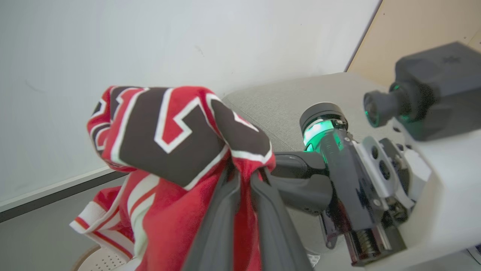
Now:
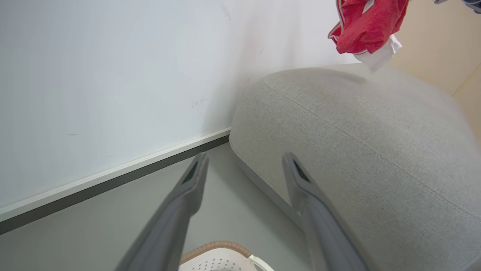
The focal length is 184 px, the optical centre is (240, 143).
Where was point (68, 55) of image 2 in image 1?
[90, 89]
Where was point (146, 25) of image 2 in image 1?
[140, 65]
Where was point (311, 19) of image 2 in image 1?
[276, 42]
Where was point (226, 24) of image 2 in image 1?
[199, 57]
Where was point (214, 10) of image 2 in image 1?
[189, 49]
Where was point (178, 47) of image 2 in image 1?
[163, 77]
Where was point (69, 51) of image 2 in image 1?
[91, 86]
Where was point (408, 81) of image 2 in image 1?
[358, 91]
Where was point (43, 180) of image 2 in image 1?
[72, 169]
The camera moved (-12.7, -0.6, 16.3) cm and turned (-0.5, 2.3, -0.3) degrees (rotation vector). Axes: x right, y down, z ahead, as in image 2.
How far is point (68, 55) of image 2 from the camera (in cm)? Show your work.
Match in image 1: (90, 89)
Lens distortion: too large to triangulate
Depth ≈ 28.5 cm
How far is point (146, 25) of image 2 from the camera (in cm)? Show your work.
Match in image 1: (140, 65)
Lens distortion: small
Corrected for the turn = (140, 65) rotated by (0.5, -2.3, 0.3) degrees = (130, 61)
Disparity in y = 61 - 25 = 36 px
Pixels from centre = 61 - 143 = -82 px
Depth = (focal length * move down - pixels from centre * move ahead) / disparity = (184 * (-0.6) - (-82) * 16.3) / 36 = (-110.4 - (-1336.6)) / 36 = 1226.2 / 36 = 34.1 cm
